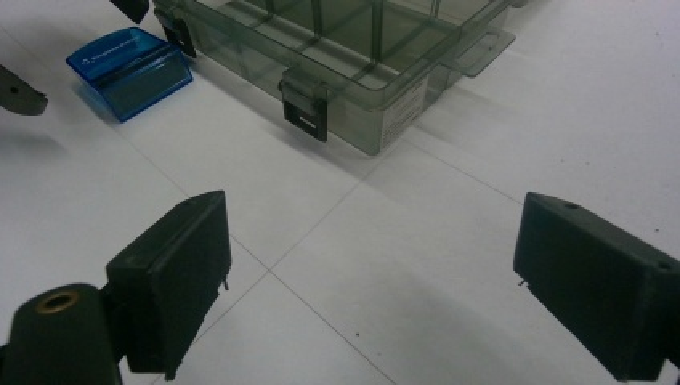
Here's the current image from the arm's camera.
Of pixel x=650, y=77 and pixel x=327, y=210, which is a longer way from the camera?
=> Pixel x=650, y=77, by depth.
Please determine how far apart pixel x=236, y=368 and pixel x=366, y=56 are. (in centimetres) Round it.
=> I get 18 cm.
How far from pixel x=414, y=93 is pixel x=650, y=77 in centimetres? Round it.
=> About 16 cm, straight-line.
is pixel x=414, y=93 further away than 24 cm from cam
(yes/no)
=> No.
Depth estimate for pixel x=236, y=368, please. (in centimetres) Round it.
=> Looks like 12 cm.
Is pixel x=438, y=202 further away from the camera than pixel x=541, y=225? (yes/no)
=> Yes.
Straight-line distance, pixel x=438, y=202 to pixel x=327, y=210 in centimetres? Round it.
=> It comes to 5 cm.
